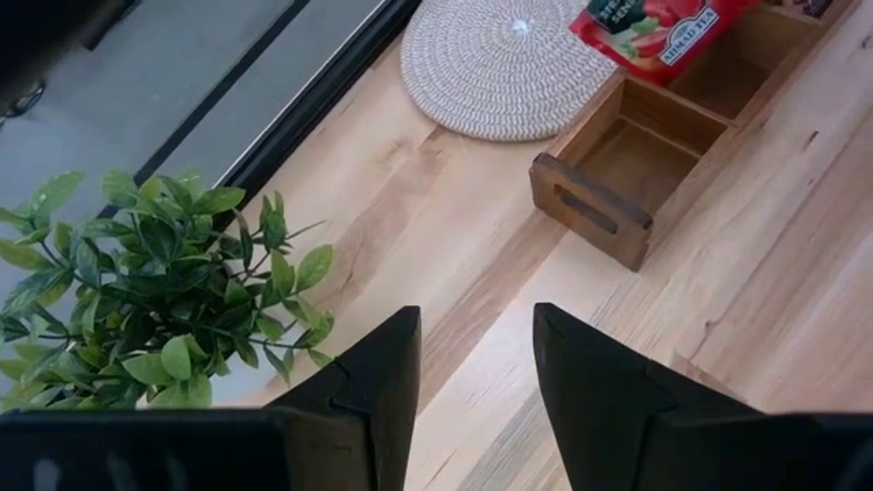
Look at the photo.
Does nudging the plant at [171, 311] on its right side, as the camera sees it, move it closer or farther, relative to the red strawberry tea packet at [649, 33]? farther
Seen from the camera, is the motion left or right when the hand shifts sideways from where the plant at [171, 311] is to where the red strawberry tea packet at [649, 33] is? right
